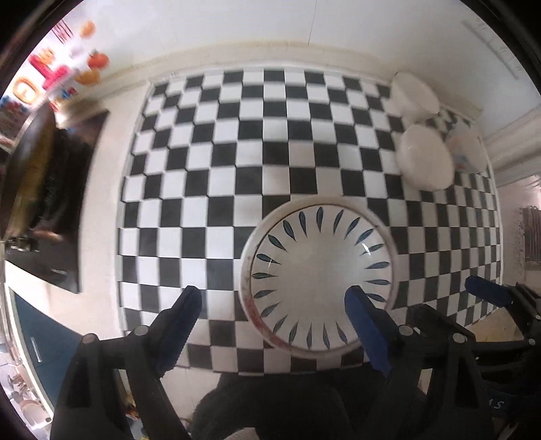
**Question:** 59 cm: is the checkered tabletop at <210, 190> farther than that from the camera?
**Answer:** no

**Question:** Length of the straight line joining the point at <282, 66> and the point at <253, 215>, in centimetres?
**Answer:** 31.8

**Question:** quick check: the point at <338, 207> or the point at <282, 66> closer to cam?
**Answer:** point at <338, 207>

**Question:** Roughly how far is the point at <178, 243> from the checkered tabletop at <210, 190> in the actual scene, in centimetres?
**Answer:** 8.8

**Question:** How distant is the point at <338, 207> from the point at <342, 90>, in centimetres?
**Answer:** 25.7

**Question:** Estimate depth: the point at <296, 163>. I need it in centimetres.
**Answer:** 28.6

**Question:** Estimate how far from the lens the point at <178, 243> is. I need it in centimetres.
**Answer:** 27.0

